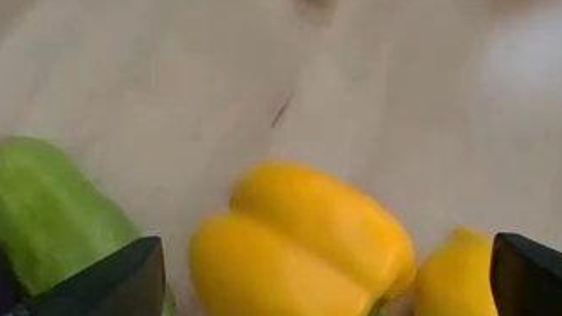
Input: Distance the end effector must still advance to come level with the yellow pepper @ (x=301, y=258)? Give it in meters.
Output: ~0.075 m
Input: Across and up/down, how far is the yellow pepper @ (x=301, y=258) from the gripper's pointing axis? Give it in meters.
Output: right 0.002 m, down 0.038 m
